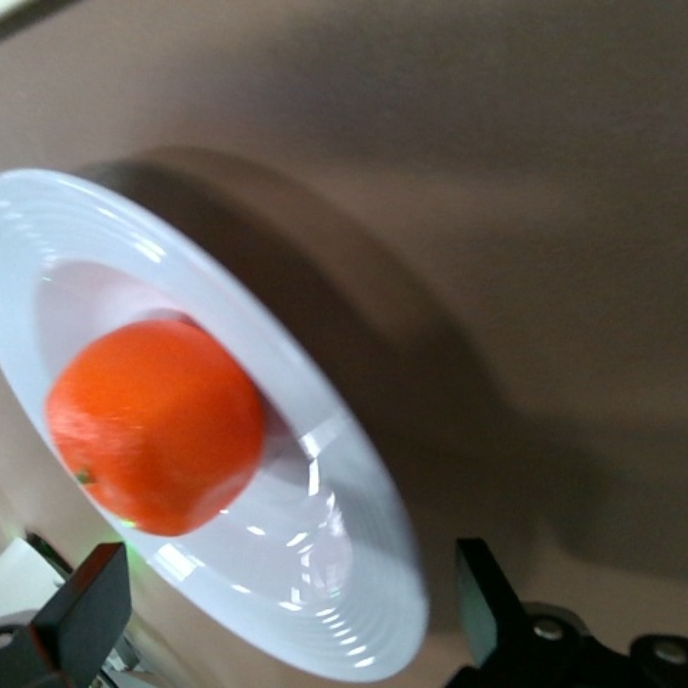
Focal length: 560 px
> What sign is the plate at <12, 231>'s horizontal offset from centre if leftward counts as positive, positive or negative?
positive
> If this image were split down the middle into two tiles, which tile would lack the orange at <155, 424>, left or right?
right
